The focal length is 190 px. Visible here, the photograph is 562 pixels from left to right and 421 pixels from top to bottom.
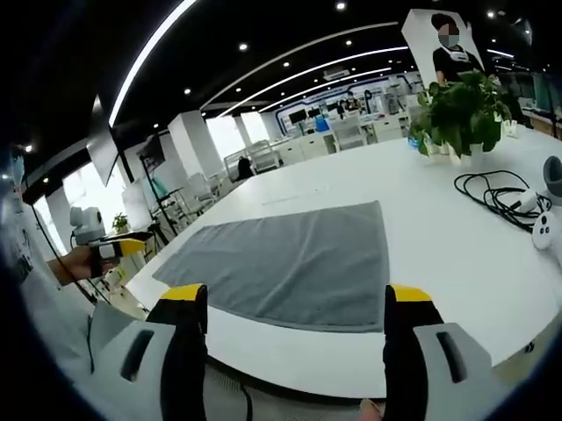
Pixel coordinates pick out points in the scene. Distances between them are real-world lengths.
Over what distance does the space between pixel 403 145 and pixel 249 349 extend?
1032 mm

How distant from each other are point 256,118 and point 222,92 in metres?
1.949

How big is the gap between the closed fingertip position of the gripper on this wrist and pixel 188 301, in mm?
83

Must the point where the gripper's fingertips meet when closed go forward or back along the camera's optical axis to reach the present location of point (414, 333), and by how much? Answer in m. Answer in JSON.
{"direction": "back", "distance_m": 0.078}

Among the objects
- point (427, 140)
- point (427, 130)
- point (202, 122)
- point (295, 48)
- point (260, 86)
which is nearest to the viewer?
point (427, 130)

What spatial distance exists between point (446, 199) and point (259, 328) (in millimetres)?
470

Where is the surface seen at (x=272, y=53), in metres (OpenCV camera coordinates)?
(-0.397, -3.319, 3.060)

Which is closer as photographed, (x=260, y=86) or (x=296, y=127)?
(x=260, y=86)

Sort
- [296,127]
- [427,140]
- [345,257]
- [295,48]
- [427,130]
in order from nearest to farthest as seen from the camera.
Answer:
[345,257] → [427,130] → [427,140] → [295,48] → [296,127]

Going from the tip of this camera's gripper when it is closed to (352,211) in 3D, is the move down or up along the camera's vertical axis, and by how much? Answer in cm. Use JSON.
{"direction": "up", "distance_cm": 3.6}

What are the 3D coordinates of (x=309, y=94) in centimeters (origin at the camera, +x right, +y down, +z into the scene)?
(64.7, -379.2, 558.9)

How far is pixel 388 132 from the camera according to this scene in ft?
7.588

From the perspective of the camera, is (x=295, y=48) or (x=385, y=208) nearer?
(x=385, y=208)

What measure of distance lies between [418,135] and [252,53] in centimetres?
392.1

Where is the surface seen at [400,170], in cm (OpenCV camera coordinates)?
(38.3, -11.7, 55.9)

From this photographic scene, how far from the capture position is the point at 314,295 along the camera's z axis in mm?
269

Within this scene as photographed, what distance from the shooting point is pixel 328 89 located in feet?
17.832

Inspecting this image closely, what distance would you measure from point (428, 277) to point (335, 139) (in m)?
2.783

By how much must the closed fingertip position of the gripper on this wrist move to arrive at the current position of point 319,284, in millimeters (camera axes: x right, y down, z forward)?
(36, 79, 158)

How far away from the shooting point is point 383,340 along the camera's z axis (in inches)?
6.17

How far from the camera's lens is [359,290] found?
0.798ft

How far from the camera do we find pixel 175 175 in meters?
4.503

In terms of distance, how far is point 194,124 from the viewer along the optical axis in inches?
160.61

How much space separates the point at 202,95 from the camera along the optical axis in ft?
12.042

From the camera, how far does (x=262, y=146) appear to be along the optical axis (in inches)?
123.53

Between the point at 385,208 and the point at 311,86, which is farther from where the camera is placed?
the point at 311,86

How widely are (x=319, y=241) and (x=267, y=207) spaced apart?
34.6cm
